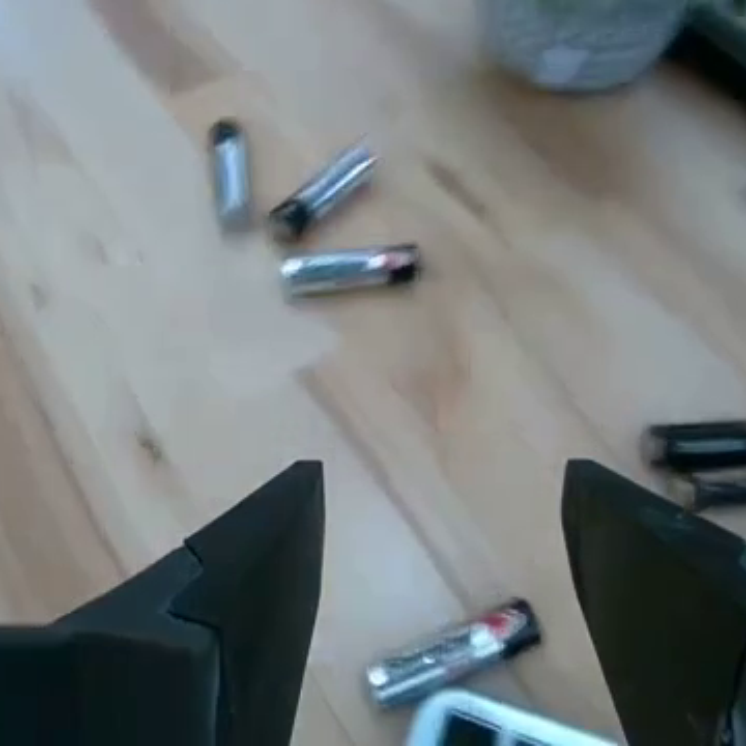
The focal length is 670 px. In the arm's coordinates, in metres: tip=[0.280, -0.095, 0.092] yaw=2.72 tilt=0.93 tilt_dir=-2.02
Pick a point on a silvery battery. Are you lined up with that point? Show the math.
Silvery battery: pixel (452, 647)
Where the gripper would land if it went straight down: (403, 620)
Offset right in the picture ≈ 0.013 m
Offset up in the picture ≈ -0.007 m
Picture right, in the arm's axes = (cos(yaw), sin(yaw)) = (cos(2.72), sin(2.72)) = (-0.912, 0.409)
Picture up, in the arm's axes = (-sin(yaw), cos(yaw)) = (-0.409, -0.912)
Move = offset right × picture right + offset up × picture up = 0.013 × (-0.912, 0.409) + (-0.007) × (-0.409, -0.912) = (-0.009, 0.012) m
Goal = tip + move = (0.280, -0.095) + (-0.009, 0.012) = (0.271, -0.083) m
Length of the move = √((-0.009)² + 0.012²) = 0.015 m
Lined up (within 0.02 m)? 0.015 < 0.02, so yes
